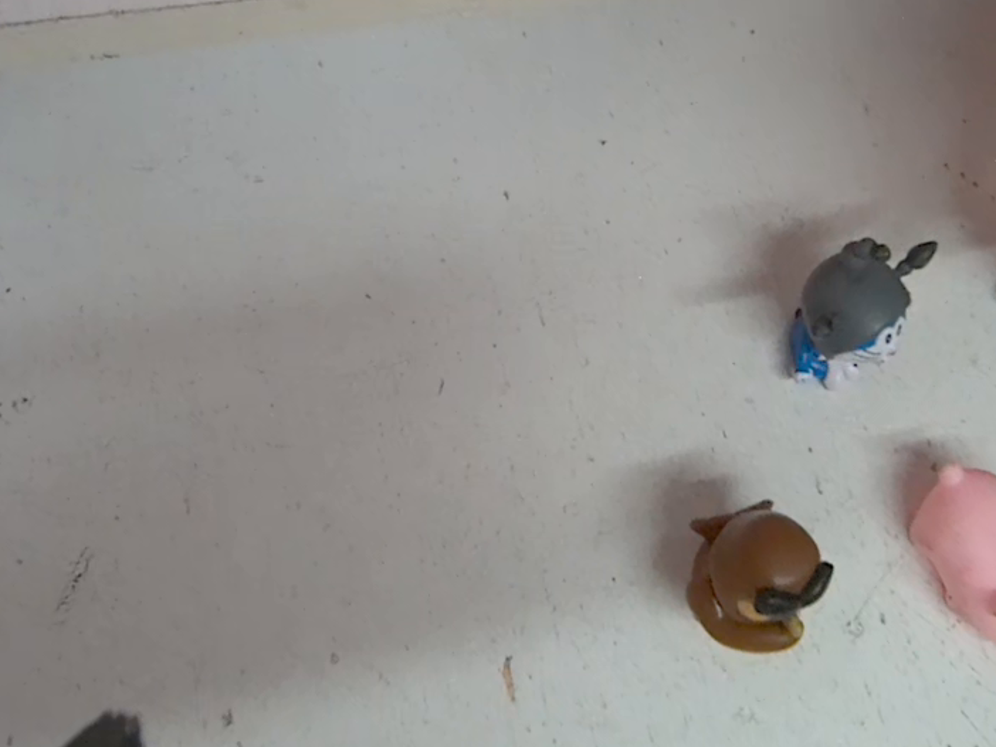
Which side of the image is free of the brown figurine, right or left?
Left.
From the camera's own point of view, is the brown figurine toward its right or left?
Right.
